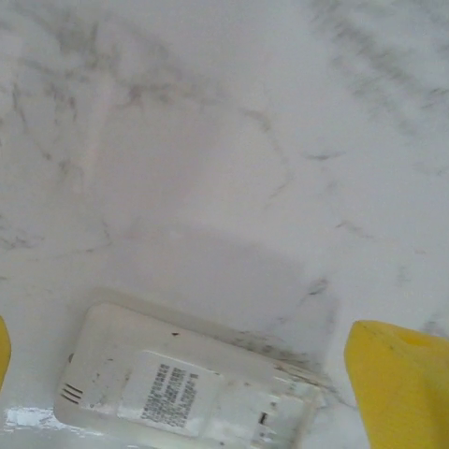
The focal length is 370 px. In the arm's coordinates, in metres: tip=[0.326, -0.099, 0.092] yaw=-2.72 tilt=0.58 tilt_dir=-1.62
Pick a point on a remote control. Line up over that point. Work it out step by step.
Remote control: pixel (186, 388)
Where the gripper would land: (128, 283)
Error right in the picture: about 0.023 m
Error up in the picture: about -0.046 m
Picture right, in the arm's axes = (cos(yaw), sin(yaw)) = (cos(-2.72), sin(-2.72)) = (-0.912, -0.409)
Picture up, in the arm's axes = (-sin(yaw), cos(yaw)) = (0.409, -0.912)
Move = error right * picture right + error up * picture up = 0.023 * (-0.912, -0.409) + (-0.046) * (0.409, -0.912) = (-0.040, 0.033) m
Goal = tip + move = (0.326, -0.099) + (-0.040, 0.033) = (0.286, -0.066) m
Length of the move = sqrt((-0.040)^2 + 0.033^2) = 0.052 m
Lined up to begin with (within 0.02 m)? 0.052 >= 0.02, so no
